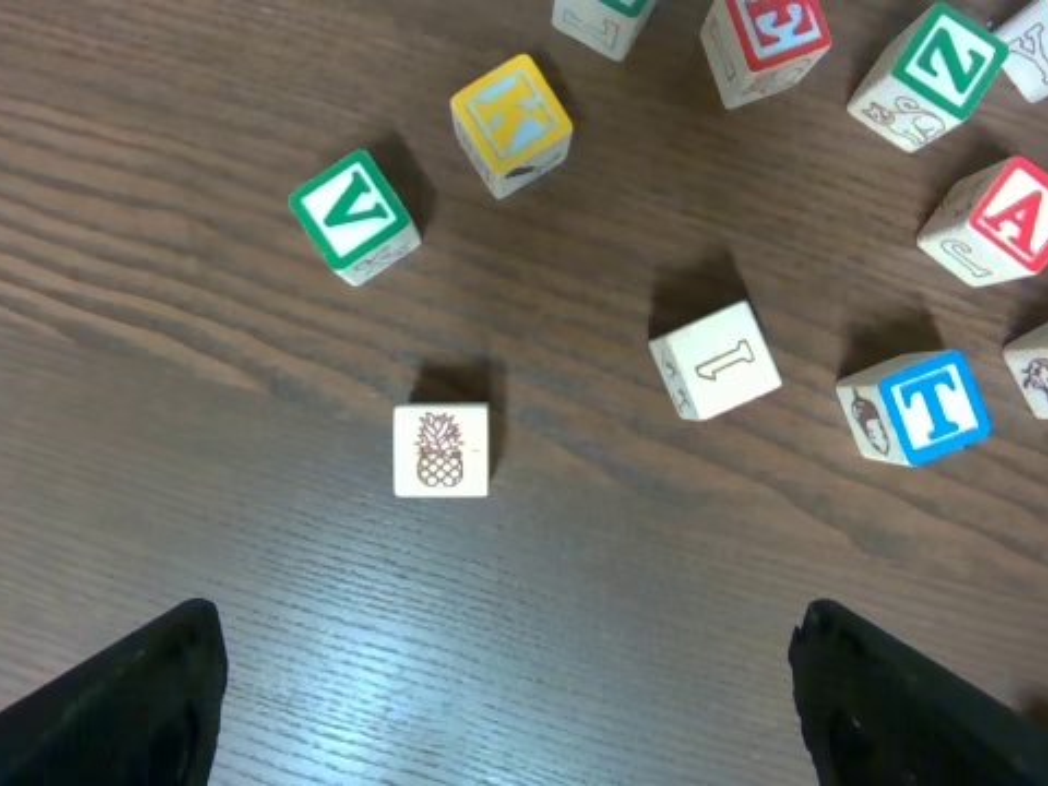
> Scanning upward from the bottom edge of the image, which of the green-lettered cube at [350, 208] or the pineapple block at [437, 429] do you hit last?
the green-lettered cube
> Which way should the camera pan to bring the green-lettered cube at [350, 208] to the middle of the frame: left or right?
left
